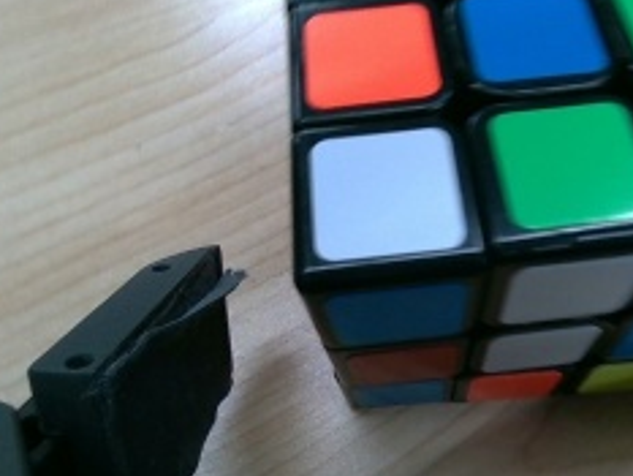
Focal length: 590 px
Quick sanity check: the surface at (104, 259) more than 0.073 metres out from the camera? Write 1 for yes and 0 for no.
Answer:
1
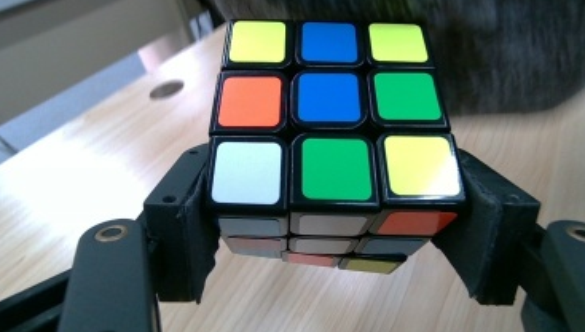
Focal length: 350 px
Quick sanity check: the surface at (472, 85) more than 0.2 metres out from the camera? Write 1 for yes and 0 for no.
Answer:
0
